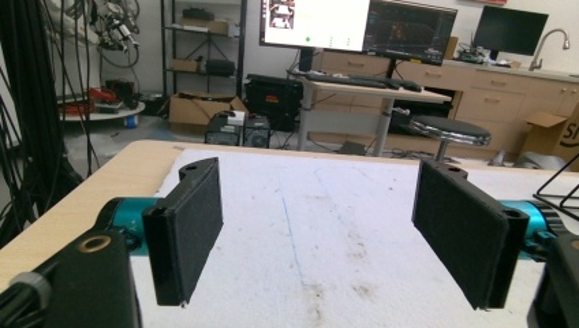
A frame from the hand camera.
Tell me the distance between the stained mat at pixel (321, 231) and the spot at pixel (363, 25). Give it in m. Reply in plain English.
=> Taking depth into account, the stained mat at pixel (321, 231) and the spot at pixel (363, 25) are 1.70 m apart.
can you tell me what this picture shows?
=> it shows an open black gripper over a table with a stained white covering, in a cluttered lab-like room with monitors, shelves and cabinets behind it.
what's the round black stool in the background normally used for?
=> it's normally used for sitting on.
Quick sanity check: the stained mat at pixel (321, 231) more than 0.6 m out from the camera? (Y/N)
=> N
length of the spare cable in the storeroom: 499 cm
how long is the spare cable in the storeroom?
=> 499 cm
Distance from camera: which is greater, the spot at pixel (347, 152) or the spot at pixel (297, 315)? Reply in plain English.
=> Between the spot at pixel (347, 152) and the spot at pixel (297, 315), the one lying at greater depth is the spot at pixel (347, 152).
The spot at pixel (363, 25): less than 2.2 m from camera? (Y/N)
=> Y
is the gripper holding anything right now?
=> no, the jaws are open and there's nothing between them.
